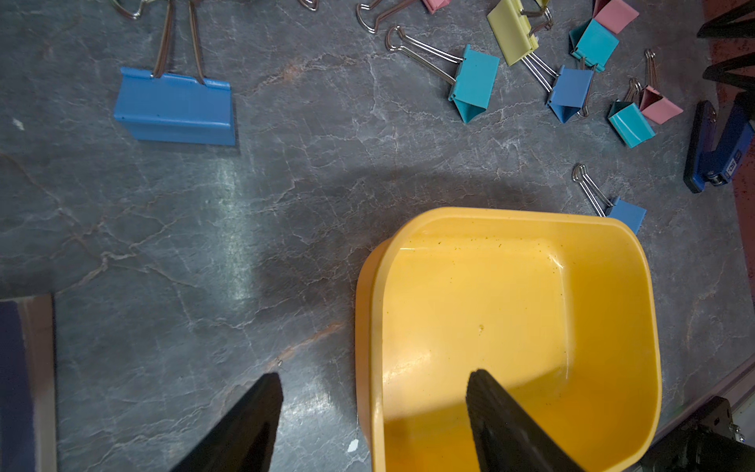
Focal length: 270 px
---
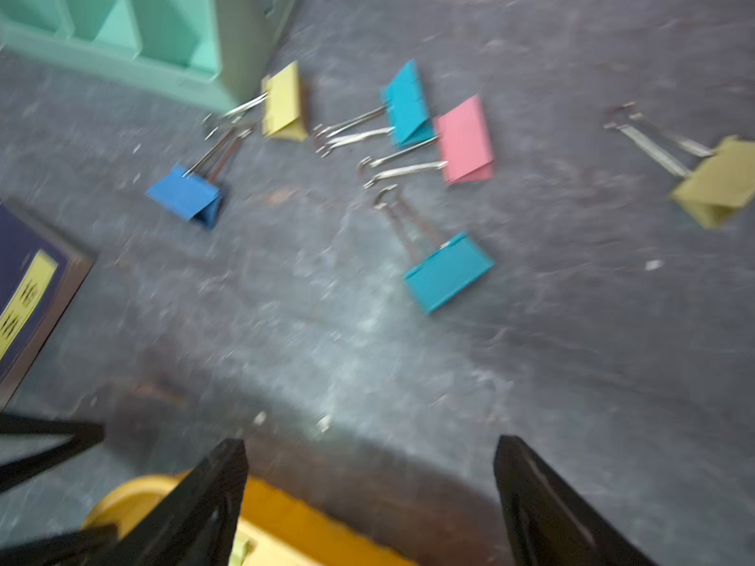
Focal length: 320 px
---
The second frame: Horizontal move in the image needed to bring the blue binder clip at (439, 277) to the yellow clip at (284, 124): left.
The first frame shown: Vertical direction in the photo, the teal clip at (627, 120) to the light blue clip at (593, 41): up.
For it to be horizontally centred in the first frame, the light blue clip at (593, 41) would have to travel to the left.
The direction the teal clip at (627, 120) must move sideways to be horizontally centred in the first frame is left.
